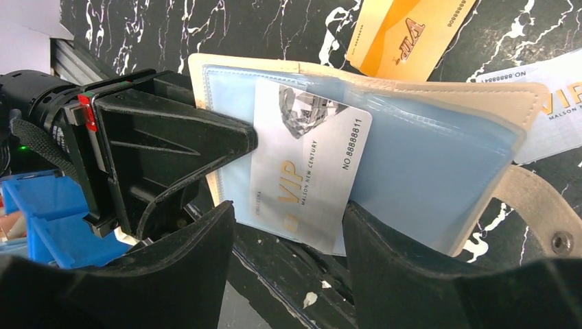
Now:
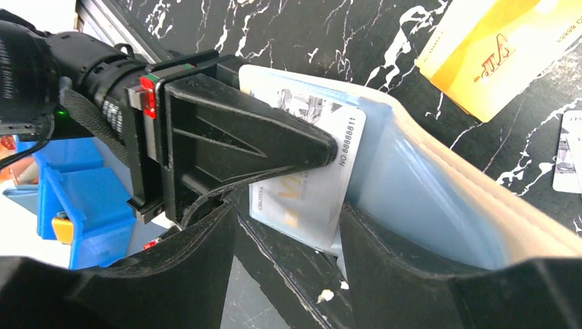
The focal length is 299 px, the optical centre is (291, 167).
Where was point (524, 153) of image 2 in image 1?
hidden
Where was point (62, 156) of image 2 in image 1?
[50, 206]
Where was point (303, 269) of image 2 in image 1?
[285, 275]
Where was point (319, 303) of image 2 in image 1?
[305, 308]
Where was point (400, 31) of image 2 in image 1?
[327, 31]
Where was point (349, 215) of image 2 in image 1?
on the gripper
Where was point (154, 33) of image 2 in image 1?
[122, 74]
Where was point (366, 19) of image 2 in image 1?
[298, 27]
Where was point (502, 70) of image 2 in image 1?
[416, 49]
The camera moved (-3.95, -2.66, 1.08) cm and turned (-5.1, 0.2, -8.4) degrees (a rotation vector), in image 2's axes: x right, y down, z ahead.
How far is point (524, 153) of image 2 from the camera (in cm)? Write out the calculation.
Same point in image 1: hidden, so can't triangulate
Depth ≈ 21.2 cm
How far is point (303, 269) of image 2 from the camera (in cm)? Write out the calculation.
Same point in image 1: (285, 275)
Lens distortion: small
With the camera's turn undone = (285, 275) rotated by (5.1, -0.2, 8.4) degrees = (271, 244)
Parallax in x = 271 - 303 = -32 px
Pixels from centre = 271 - 291 = -20 px
Depth = (focal length * move right - pixels from centre * move ahead) / parallax = (299 * (-3.95) - (-20) * 1.08) / (-32) = (-1181.05 - (-21.6)) / (-32) = -1159.45 / (-32) = 36.2 cm
